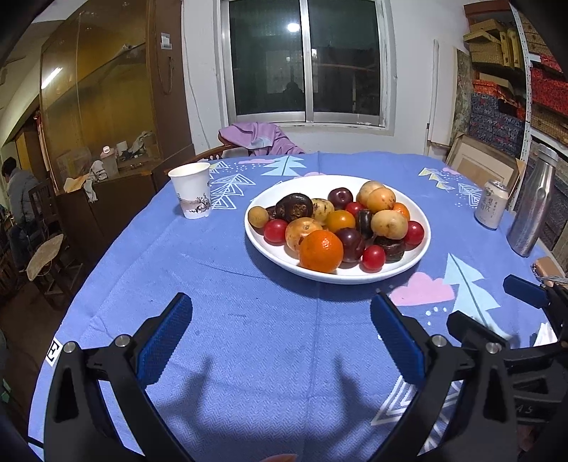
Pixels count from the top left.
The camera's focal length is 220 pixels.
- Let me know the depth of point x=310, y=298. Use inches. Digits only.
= 8.6
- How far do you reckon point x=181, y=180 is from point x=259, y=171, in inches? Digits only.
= 9.4
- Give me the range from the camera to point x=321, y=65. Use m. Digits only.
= 1.129
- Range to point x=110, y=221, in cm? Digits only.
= 102.5
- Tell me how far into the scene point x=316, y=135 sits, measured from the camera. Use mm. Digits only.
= 1324
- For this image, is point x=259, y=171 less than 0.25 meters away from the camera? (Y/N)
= N
